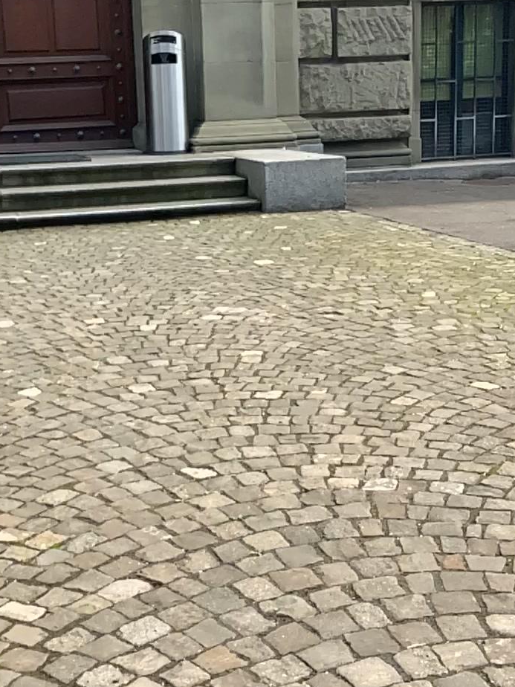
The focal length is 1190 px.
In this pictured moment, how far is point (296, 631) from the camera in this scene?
257 centimetres

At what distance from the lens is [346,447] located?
12.3ft

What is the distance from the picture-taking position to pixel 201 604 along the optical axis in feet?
8.91

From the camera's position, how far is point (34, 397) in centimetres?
439

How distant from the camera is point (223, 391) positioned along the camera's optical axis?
4.39 m

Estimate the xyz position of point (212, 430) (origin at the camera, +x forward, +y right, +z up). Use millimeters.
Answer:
(3937, -148, -290)

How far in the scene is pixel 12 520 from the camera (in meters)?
3.23

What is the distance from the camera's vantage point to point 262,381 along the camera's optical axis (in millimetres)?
4523

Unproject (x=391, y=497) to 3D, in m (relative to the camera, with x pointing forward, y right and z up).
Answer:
(3.34, 0.37, -0.43)

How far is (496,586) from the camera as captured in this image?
277 cm

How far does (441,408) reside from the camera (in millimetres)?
4175
